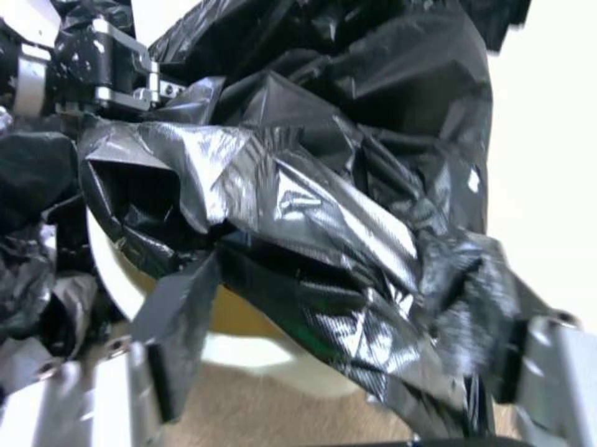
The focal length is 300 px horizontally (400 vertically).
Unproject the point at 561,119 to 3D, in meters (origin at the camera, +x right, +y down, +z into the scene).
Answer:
(0.334, -0.100, 0.376)

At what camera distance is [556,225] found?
1.366 ft

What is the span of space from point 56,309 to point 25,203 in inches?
5.25

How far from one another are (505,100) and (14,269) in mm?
661

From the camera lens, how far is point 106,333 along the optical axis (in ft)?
1.592

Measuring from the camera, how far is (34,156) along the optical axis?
0.447 metres

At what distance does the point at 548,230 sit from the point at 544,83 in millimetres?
155

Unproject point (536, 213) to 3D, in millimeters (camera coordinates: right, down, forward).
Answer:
(340, -11, 423)

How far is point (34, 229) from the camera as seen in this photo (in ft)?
1.363

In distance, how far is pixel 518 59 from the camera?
0.375 meters

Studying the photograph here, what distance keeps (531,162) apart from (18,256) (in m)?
0.688

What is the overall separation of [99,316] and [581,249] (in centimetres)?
71.1

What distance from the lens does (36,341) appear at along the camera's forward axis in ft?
1.239

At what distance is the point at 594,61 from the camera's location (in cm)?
34.6

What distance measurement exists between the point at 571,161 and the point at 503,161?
7.4 centimetres

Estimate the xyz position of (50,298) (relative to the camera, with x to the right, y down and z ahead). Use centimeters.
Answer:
(-32.3, 7.3, 39.1)

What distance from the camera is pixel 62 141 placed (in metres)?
0.469

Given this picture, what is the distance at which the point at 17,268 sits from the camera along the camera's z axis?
385 millimetres

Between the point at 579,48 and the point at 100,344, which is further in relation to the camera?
the point at 100,344
